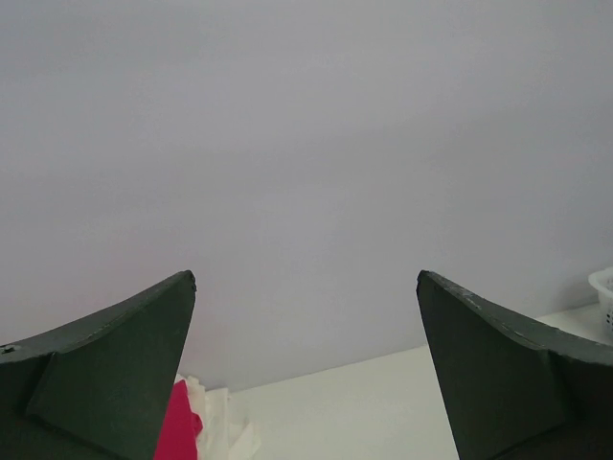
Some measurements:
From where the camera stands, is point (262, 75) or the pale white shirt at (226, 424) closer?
point (262, 75)
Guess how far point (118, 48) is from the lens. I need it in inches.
~16.0 in
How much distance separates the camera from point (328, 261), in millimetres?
~568 mm
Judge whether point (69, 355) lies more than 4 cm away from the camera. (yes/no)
yes
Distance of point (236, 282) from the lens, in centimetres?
~54.7 cm
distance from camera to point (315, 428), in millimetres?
~553 mm
